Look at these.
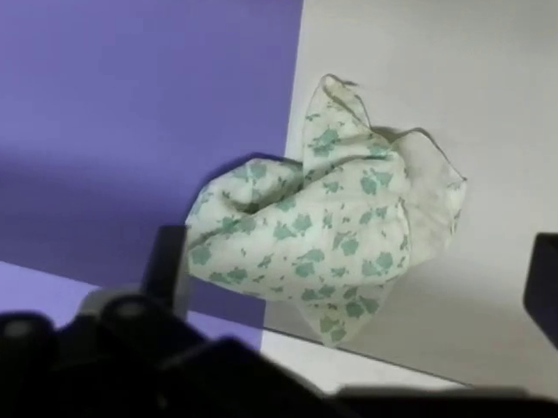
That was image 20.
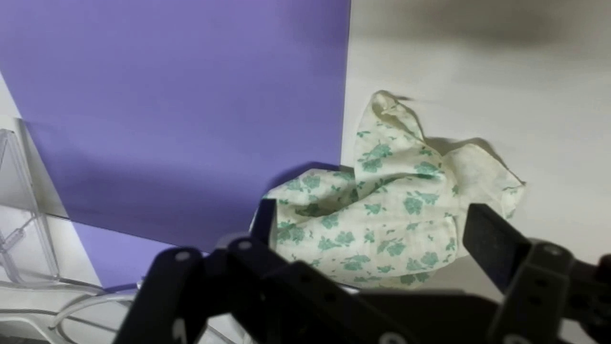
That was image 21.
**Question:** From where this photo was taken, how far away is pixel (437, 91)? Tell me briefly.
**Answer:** It's 24.7 cm away.

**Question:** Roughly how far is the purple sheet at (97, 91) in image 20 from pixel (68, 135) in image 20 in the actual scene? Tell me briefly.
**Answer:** My estimate is 3.8 cm.

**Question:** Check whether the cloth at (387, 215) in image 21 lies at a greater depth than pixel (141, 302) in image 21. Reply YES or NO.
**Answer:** YES.

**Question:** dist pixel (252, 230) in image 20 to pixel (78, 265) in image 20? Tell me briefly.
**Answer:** It's about 13.7 cm.

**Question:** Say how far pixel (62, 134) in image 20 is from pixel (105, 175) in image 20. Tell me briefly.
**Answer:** Just about 4.2 cm.

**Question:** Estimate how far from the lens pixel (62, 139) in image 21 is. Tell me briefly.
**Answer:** The camera is 29.2 cm from pixel (62, 139) in image 21.

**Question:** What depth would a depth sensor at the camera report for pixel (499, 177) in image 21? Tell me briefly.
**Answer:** I'd estimate 27.9 cm.

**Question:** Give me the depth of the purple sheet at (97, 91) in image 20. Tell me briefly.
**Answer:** Depth: 42.6 cm.

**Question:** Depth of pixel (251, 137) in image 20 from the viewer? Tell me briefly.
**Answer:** That's 46.1 cm.

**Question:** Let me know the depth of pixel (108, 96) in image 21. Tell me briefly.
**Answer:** Depth: 26.8 cm.

